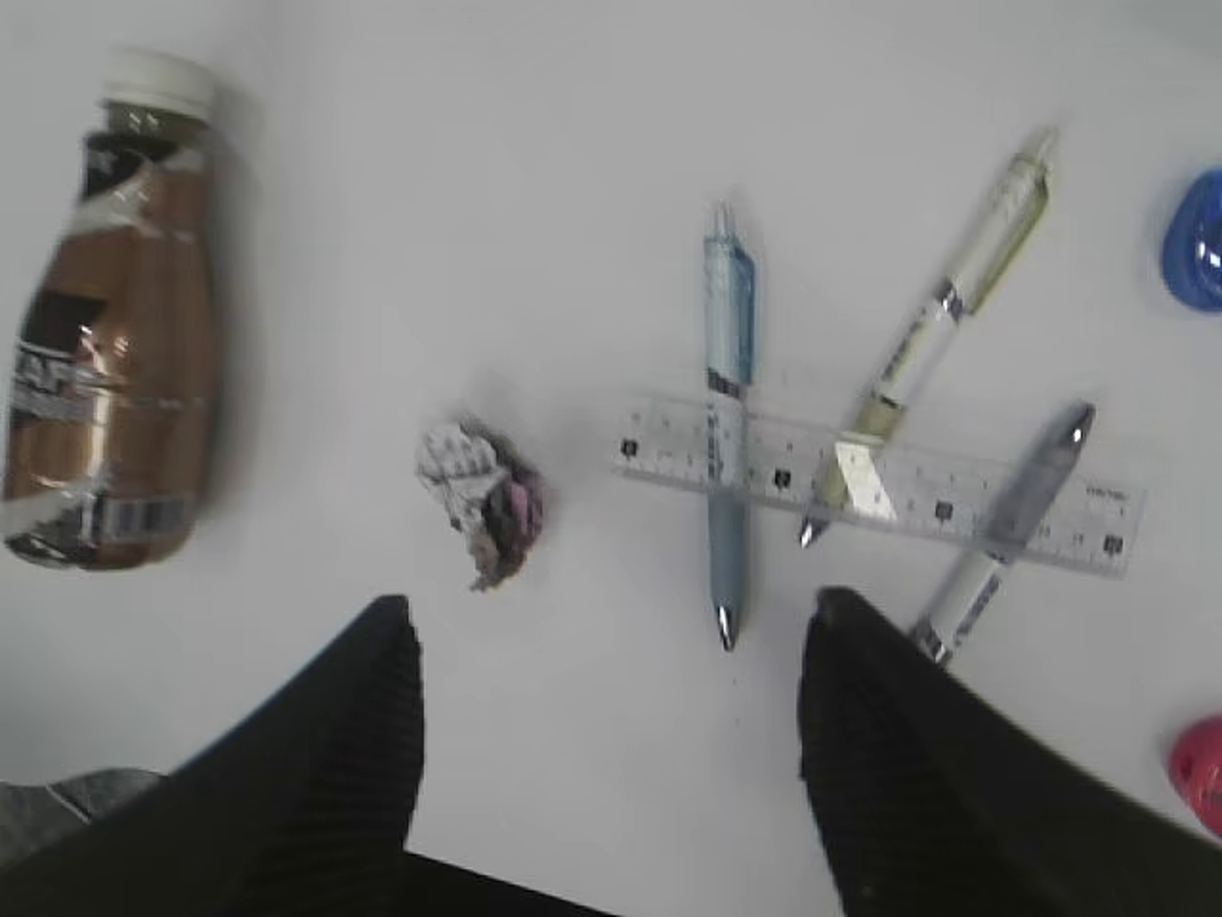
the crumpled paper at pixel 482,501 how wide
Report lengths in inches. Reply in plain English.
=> Edge to edge, the crumpled paper at pixel 482,501 spans 1.3 inches.
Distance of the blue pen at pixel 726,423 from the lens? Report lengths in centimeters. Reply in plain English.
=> The distance between the lens and the blue pen at pixel 726,423 is 30.2 centimeters.
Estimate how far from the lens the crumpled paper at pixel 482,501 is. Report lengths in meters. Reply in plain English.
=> From where the picture was taken, the crumpled paper at pixel 482,501 is about 0.301 meters away.
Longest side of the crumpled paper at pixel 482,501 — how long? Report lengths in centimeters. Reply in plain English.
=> The span of the crumpled paper at pixel 482,501 along its longest direction is 5.3 centimeters.
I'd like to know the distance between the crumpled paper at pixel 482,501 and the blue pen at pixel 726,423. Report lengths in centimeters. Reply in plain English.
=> In the real scene, the crumpled paper at pixel 482,501 and the blue pen at pixel 726,423 are separated by 8.3 centimeters, point to point.
